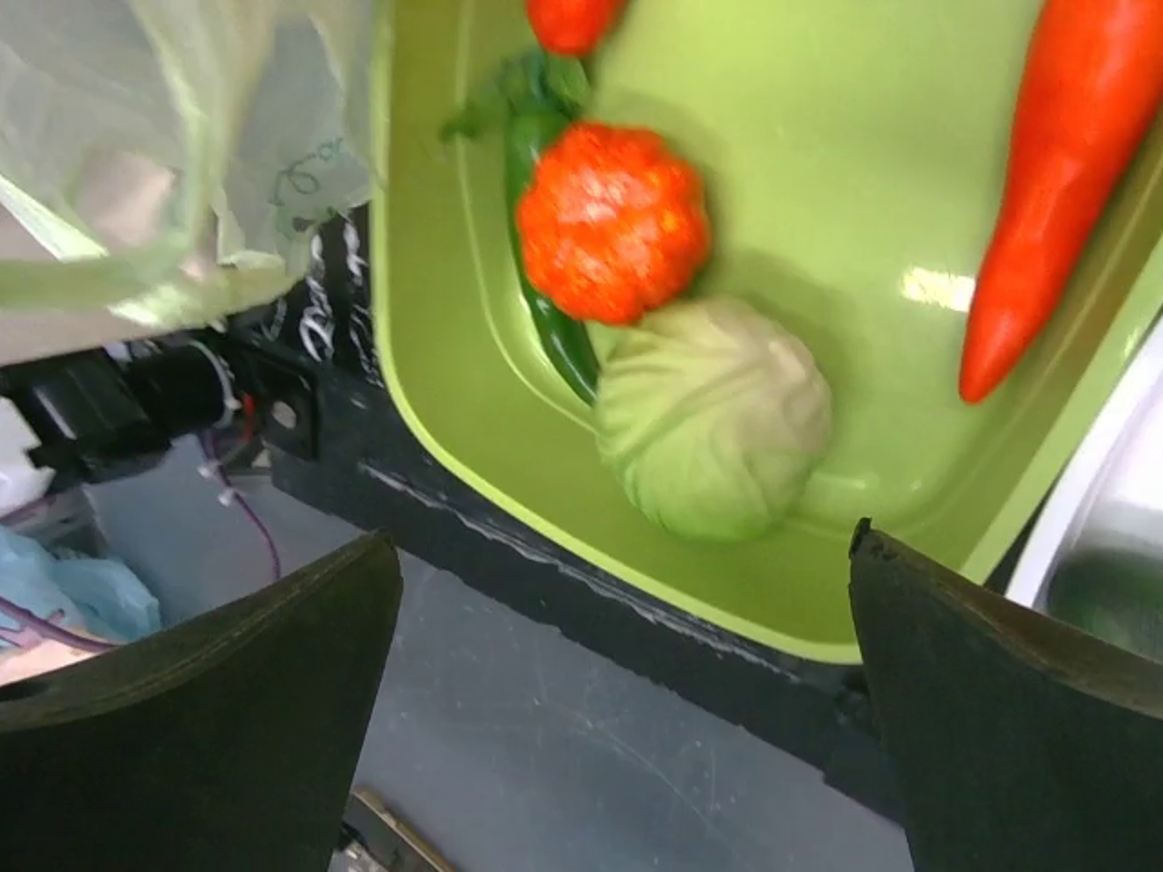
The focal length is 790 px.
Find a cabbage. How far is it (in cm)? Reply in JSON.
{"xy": [713, 413], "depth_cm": 28.9}
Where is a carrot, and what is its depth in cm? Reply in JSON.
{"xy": [1109, 44], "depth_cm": 22.5}
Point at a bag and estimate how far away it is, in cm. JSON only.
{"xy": [151, 118], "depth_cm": 20.9}
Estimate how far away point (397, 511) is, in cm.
53.8
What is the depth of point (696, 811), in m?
0.504
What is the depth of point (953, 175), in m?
0.290
